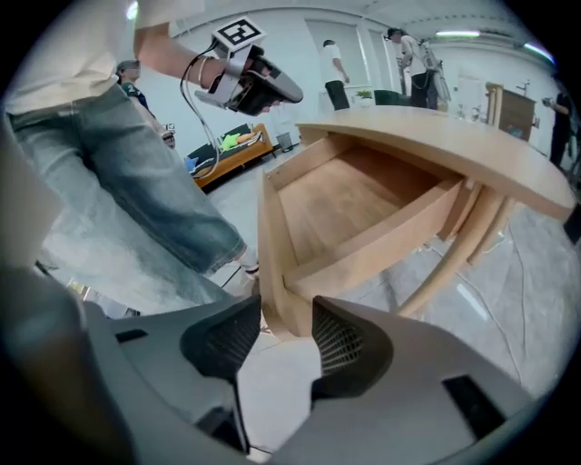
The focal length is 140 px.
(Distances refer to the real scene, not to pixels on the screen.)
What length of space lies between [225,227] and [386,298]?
22.31 inches

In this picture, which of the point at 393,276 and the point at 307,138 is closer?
the point at 393,276

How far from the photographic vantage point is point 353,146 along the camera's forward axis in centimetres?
35.3

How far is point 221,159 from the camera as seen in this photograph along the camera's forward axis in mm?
1678

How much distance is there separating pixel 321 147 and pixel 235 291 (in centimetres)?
70.9

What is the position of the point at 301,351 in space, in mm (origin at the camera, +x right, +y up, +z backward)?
(46, -442, -388)

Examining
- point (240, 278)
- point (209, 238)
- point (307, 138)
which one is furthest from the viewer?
point (240, 278)

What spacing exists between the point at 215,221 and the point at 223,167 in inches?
68.53

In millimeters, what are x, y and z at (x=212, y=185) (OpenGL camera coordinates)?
(-1267, 709, -2046)

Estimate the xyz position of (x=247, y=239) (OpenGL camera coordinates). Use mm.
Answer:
(-261, -69, -831)

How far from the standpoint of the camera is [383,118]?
0.670 feet

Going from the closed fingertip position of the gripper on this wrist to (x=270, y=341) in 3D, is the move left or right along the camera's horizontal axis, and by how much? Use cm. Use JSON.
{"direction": "left", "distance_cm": 6.4}

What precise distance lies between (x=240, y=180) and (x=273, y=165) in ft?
1.64

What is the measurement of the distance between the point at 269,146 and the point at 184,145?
1635mm

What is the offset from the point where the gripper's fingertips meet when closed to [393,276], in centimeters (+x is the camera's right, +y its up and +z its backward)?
(37.7, -11.8, -29.3)

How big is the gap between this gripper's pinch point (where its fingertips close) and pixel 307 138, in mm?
650

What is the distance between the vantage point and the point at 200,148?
1941mm

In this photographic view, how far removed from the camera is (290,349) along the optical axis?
40.6 cm

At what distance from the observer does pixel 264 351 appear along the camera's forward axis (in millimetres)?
423

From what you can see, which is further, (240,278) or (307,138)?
(240,278)

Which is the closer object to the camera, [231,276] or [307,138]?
[307,138]

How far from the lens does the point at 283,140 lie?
1.92 metres

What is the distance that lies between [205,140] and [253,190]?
1.69 metres

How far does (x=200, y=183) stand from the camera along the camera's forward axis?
1736 mm

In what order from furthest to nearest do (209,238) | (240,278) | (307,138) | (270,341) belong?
(240,278) > (307,138) > (270,341) > (209,238)

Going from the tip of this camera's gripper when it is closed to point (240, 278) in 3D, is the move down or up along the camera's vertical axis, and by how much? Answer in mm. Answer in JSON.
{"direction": "down", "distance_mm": 207}

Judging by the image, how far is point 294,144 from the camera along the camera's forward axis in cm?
230.0
